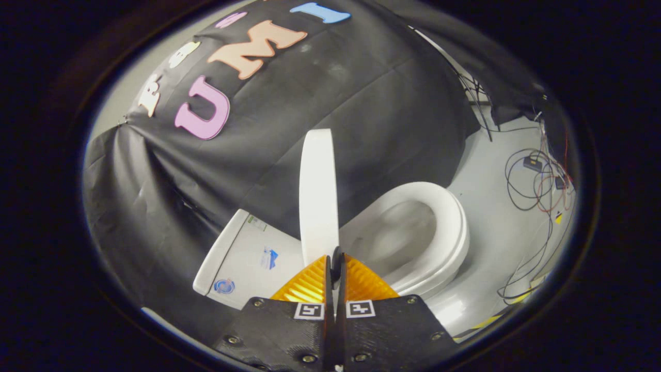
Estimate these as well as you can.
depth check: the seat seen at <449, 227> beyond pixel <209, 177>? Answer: no
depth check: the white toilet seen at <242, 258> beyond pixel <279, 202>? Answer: no
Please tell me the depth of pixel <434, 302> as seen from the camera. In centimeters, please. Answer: 45.3 cm
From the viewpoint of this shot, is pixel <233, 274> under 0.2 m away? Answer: no
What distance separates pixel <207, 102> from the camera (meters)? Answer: 0.496 m
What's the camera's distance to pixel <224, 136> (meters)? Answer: 0.607 m
